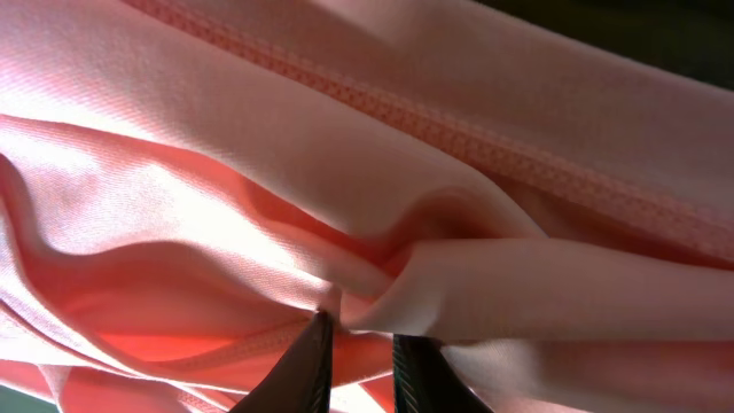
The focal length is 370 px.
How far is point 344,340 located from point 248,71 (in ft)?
0.222

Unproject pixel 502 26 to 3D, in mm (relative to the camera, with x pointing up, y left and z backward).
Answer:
(30, -23, -62)

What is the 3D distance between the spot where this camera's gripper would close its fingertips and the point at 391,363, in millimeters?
10

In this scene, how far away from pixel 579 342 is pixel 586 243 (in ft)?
0.077

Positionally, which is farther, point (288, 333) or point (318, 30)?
point (288, 333)

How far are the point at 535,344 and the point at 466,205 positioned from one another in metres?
0.036

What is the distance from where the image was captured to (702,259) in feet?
0.225

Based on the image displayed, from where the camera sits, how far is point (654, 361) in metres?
0.079

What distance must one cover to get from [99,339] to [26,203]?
4.2cm

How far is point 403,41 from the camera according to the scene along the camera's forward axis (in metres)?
0.065

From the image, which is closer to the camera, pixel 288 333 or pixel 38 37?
pixel 38 37

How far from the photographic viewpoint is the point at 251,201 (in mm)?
78

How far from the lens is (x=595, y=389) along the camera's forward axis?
0.083 m

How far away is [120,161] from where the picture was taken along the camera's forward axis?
0.078 meters

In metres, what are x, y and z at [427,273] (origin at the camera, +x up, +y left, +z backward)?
(-0.013, -0.013, -0.073)

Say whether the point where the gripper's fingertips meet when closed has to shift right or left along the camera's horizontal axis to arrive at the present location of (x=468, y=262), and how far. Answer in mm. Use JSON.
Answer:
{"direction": "right", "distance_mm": 21}

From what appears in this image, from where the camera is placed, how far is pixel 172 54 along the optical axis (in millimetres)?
67

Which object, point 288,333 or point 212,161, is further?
point 288,333

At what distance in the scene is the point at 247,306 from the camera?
0.098m

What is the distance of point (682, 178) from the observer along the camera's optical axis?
0.065 meters

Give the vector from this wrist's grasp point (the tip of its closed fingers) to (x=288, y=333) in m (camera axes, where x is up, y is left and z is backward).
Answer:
(0.001, 0.020, -0.004)

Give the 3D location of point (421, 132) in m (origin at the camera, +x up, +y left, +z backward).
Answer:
(0.013, -0.011, -0.069)

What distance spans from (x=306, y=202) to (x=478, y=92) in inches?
1.50

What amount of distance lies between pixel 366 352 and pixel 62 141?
0.278 ft
